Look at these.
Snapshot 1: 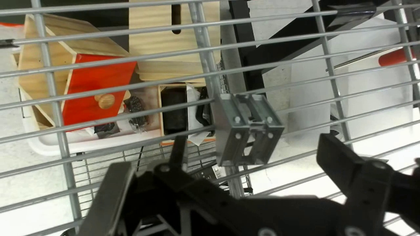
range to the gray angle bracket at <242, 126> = 179 mm.
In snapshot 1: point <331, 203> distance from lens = 93 mm.
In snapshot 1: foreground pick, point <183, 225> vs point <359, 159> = Point <183, 225>.
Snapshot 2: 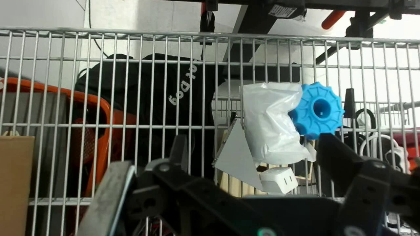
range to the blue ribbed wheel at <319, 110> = 357 mm.
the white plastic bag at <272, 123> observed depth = 326 mm.
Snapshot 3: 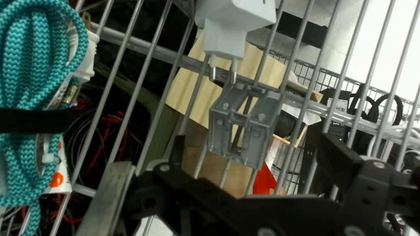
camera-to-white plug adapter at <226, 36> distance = 164 mm.
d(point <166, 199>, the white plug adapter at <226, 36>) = 111 mm.
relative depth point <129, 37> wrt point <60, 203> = -169 mm.
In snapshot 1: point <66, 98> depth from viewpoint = 167 mm.
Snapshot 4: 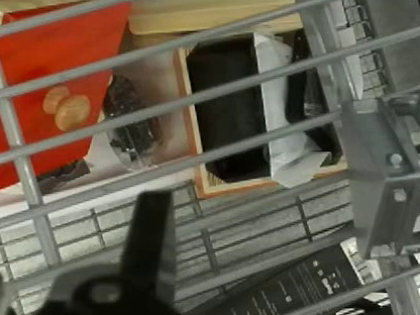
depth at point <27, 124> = 437 mm.
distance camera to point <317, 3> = 279 mm.
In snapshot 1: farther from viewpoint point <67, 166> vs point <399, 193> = Point <67, 166>.
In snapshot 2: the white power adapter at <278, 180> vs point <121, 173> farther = The white power adapter at <278, 180>.
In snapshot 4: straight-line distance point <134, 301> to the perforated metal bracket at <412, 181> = 164 mm.
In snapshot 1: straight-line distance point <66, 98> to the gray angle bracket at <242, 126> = 126 mm.
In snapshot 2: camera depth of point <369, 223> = 71 mm.
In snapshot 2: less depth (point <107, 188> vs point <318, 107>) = Point <107, 188>.
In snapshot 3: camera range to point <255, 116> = 168 mm.
